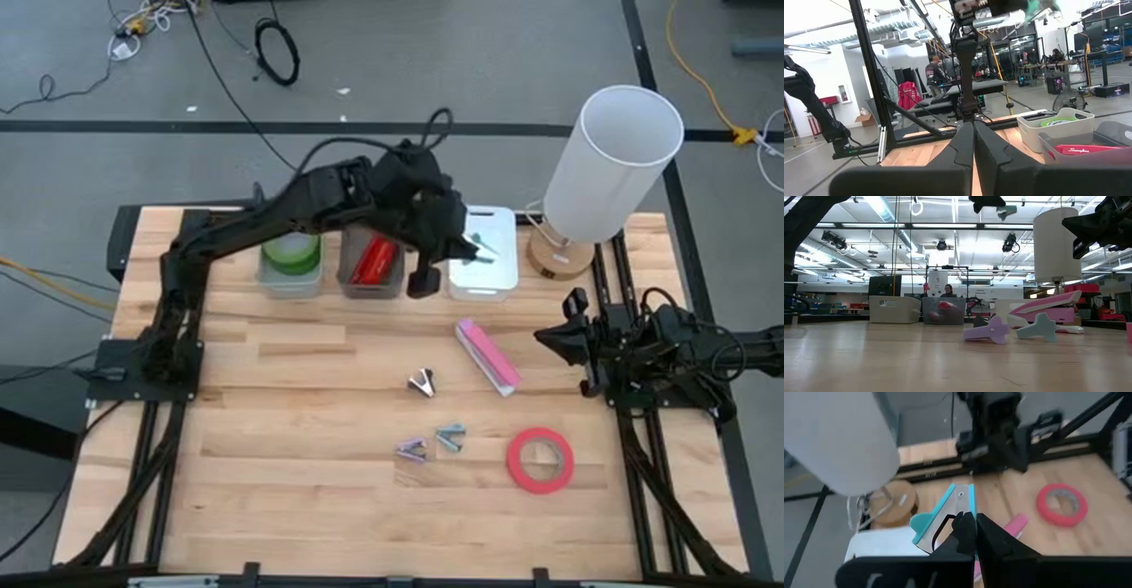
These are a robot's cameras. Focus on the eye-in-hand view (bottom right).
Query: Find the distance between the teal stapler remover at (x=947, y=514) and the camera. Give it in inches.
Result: About 4.9 in.
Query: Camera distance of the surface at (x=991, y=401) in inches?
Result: 10.5 in, roughly.
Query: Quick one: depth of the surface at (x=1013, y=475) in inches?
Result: The surface at (x=1013, y=475) sits about 21.6 in away.
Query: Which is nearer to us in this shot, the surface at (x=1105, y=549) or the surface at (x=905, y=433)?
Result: Should be the surface at (x=1105, y=549).
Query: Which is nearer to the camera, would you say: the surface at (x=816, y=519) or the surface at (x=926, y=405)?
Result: Going with the surface at (x=816, y=519).
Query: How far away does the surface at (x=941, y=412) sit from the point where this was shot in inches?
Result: Somewhere near 90.9 in.
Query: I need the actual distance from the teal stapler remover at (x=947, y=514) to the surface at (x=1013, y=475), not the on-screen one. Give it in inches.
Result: Straight line: 18.3 in.
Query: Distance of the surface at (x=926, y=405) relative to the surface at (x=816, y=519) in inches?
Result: roughly 74.1 in
